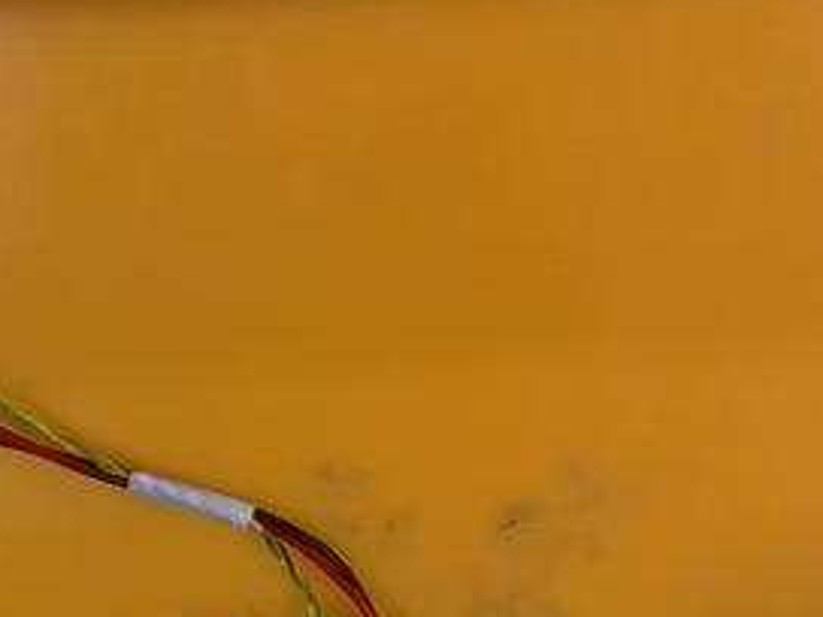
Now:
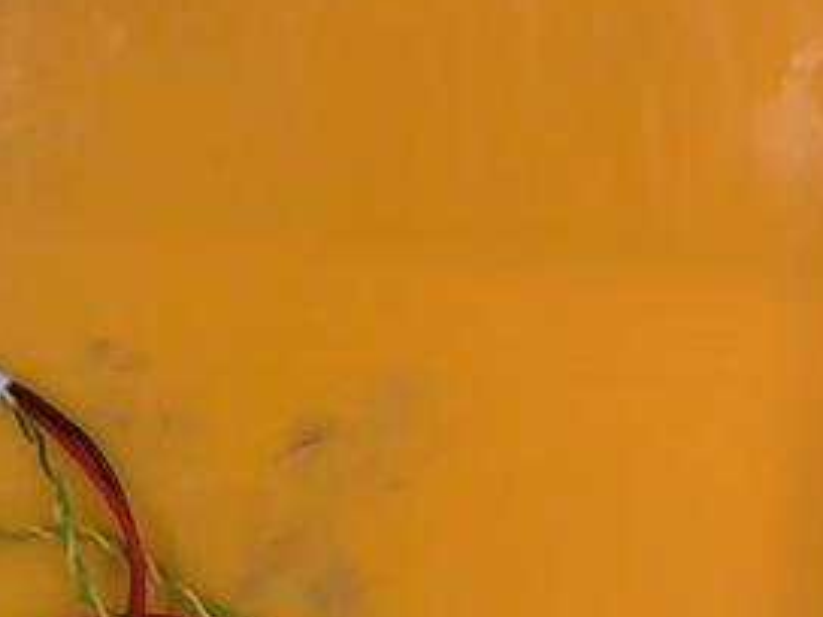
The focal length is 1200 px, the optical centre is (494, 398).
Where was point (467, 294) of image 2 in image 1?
[637, 377]
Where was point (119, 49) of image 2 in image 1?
[302, 214]
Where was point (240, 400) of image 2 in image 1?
[450, 496]
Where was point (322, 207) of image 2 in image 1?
[498, 321]
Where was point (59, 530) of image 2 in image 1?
out of view
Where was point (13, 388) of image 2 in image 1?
[258, 515]
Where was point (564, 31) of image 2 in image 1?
[697, 130]
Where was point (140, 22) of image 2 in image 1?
[317, 188]
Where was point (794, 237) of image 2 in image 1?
out of view
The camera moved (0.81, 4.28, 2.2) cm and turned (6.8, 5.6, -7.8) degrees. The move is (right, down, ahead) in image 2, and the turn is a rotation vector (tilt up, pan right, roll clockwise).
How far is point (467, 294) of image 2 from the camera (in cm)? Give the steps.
In image 1: (637, 377)
Lens distortion: small
Without the rotation = (637, 377) rotated by (-6.8, -5.6, 7.8) degrees = (512, 531)
Disparity in y = 531 - 294 = 237 px
Pixels from centre = 531 - 398 = 133 px
Depth = (focal length * move down - pixels from centre * move ahead) / disparity = (1200 * 4.28 - 133 * 2.2) / 237 = (5136 - 292.6) / 237 = 4843.4 / 237 = 20.4 cm
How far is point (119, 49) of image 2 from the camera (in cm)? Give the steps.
In image 1: (302, 214)
Lens distortion: small
Without the rotation = (302, 214) rotated by (-6.8, -5.6, 7.8) degrees = (200, 323)
Disparity in y = 323 - 49 = 274 px
Pixels from centre = 323 - 398 = -75 px
Depth = (focal length * move down - pixels from centre * move ahead) / disparity = (1200 * 4.28 - (-75) * 2.2) / 274 = (5136 - (-165)) / 274 = 5301 / 274 = 19.3 cm
